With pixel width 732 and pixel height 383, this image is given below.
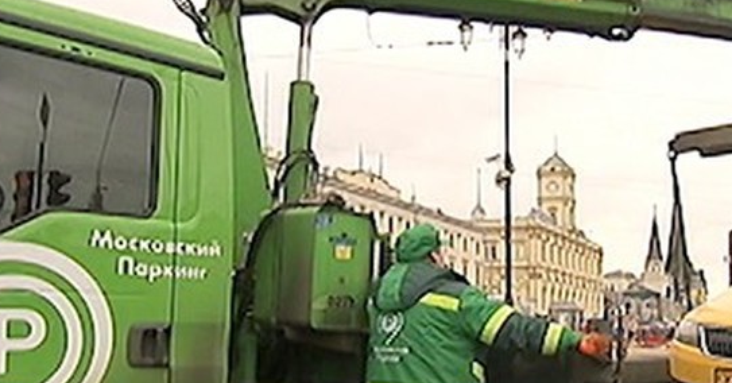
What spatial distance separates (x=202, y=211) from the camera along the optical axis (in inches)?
181

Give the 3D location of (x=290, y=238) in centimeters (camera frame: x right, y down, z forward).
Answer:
(-37, 24, 511)

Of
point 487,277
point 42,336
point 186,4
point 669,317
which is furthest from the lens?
point 487,277

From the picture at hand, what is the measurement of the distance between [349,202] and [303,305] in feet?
2.28

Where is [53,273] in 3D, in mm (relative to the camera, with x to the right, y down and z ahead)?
(-1202, 324, 4071)

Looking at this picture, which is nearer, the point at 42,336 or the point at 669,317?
the point at 42,336

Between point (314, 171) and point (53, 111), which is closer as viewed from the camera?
point (53, 111)

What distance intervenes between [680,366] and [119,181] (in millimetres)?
3632

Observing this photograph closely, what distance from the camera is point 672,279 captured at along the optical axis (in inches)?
304

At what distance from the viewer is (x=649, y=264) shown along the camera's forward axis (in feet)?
30.3

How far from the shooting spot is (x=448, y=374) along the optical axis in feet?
14.4

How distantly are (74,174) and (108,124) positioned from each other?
274 mm

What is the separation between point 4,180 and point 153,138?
68cm

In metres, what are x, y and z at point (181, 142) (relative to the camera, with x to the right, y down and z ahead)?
(-0.80, -0.21, 4.59)

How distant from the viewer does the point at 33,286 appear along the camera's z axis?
4.01 meters

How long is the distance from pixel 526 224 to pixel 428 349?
2920cm

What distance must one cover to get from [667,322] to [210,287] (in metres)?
5.41

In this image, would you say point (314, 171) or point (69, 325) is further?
point (314, 171)

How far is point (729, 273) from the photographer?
11954 millimetres

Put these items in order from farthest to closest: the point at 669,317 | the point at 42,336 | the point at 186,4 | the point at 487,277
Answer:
1. the point at 487,277
2. the point at 669,317
3. the point at 186,4
4. the point at 42,336

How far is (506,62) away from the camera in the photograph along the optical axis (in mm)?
7196

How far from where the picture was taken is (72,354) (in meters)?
4.11

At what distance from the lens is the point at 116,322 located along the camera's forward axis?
425 centimetres
